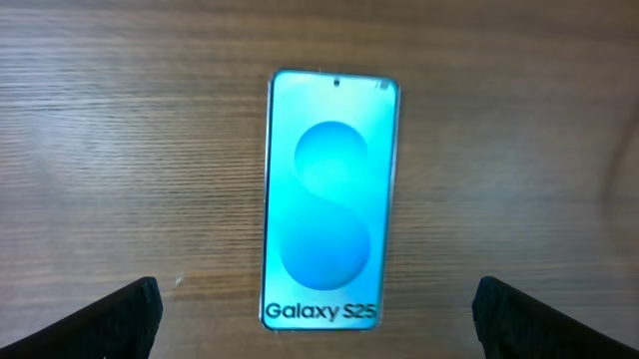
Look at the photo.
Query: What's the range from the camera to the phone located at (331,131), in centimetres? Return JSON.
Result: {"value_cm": 17.7}
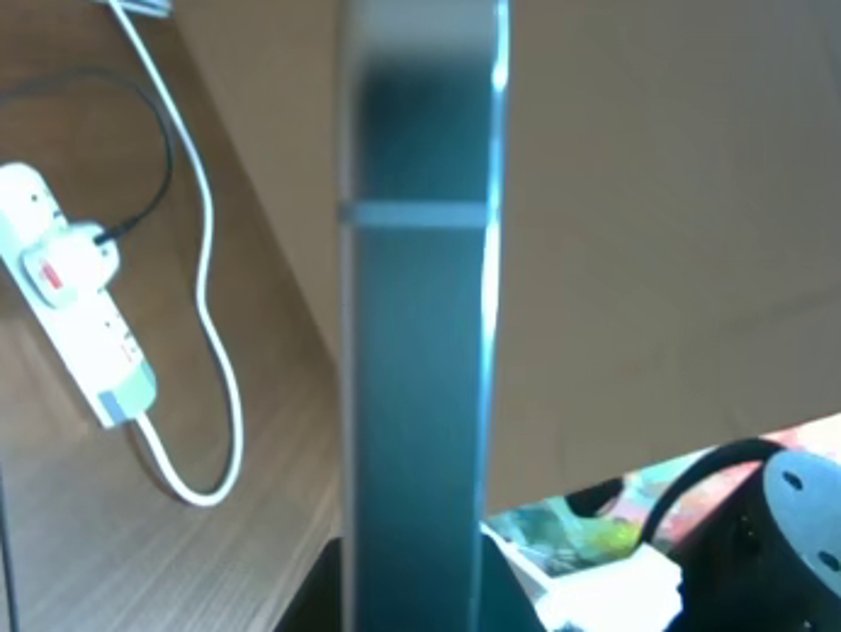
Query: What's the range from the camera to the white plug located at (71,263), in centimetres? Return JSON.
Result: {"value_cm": 54.4}
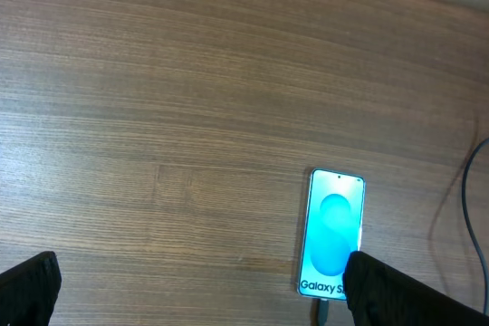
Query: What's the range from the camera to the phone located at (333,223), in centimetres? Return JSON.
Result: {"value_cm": 34.3}
